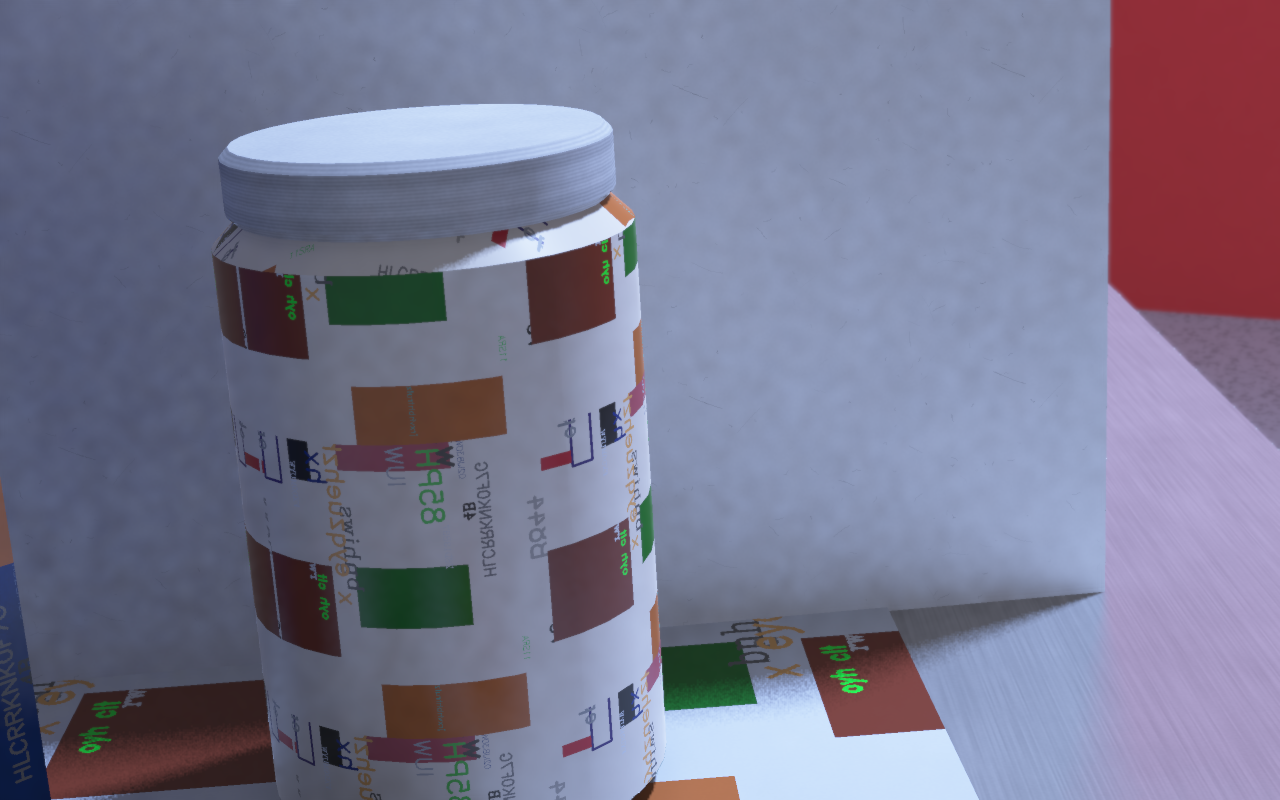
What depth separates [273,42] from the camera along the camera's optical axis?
45.9cm

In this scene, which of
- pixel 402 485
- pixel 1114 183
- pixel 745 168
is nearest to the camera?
pixel 402 485

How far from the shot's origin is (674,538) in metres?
0.503

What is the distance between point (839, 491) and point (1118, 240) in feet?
9.812

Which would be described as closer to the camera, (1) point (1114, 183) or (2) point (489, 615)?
(2) point (489, 615)

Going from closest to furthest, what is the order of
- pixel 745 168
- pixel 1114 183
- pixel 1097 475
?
pixel 745 168 < pixel 1097 475 < pixel 1114 183

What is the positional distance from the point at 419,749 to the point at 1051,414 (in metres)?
0.202

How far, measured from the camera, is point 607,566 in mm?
390

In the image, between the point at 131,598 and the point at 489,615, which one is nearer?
the point at 489,615

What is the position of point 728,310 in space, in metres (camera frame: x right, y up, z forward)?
(0.022, 0.022, 0.487)

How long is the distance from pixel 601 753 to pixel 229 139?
0.574 ft

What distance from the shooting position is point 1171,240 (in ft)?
10.918

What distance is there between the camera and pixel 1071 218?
0.489 m

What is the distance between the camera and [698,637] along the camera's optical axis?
501 millimetres

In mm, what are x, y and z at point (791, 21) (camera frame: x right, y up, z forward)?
(36, 91, 469)

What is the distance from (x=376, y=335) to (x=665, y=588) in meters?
0.167

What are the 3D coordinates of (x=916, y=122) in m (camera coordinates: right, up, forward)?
(0.068, 0.068, 0.478)

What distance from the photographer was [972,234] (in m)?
0.488

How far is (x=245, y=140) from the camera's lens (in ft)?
1.291

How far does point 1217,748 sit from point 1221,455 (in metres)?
0.208

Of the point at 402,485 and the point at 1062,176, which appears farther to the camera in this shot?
the point at 1062,176

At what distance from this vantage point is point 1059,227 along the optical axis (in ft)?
1.604

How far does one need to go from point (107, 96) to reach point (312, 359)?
0.427ft
